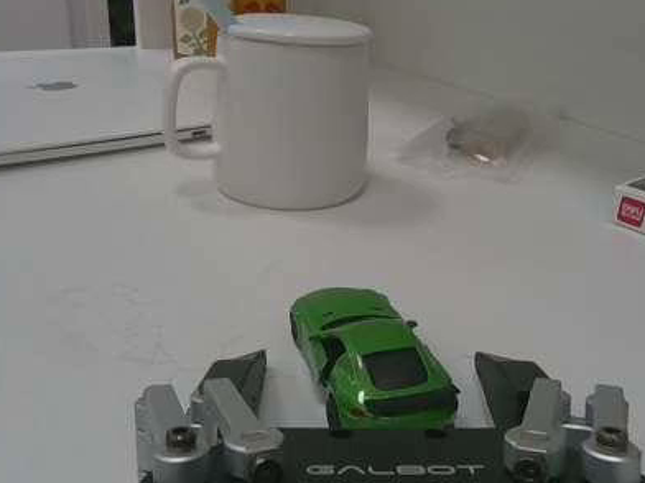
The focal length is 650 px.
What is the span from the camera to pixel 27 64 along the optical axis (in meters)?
0.65

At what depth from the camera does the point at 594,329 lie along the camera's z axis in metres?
0.26

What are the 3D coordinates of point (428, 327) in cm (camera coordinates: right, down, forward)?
(4.3, 3.5, 25.9)

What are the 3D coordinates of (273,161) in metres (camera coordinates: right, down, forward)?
(-0.026, -0.043, 0.349)

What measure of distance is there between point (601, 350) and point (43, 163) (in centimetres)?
33.9

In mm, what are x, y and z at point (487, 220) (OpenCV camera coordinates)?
(93, -12, 361)

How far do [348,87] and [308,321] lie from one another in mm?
164

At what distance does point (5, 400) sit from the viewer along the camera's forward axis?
20.7cm

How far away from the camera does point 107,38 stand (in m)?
2.21

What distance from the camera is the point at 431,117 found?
0.57 meters

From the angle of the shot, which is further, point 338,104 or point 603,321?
point 338,104

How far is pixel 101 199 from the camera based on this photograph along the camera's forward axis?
360 mm

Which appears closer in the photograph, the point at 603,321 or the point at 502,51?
the point at 603,321

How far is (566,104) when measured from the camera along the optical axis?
57.9 cm

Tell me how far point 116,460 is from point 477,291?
6.60 inches

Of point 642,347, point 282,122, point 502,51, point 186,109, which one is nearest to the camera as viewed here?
point 642,347

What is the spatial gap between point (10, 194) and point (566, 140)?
0.41 metres

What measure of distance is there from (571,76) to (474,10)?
0.14 meters

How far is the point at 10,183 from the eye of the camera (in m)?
0.38

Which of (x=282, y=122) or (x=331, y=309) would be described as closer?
(x=331, y=309)

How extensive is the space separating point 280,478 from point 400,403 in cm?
7.3

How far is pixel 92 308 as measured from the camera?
0.26 metres

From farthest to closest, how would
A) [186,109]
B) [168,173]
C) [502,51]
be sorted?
[502,51] > [186,109] > [168,173]
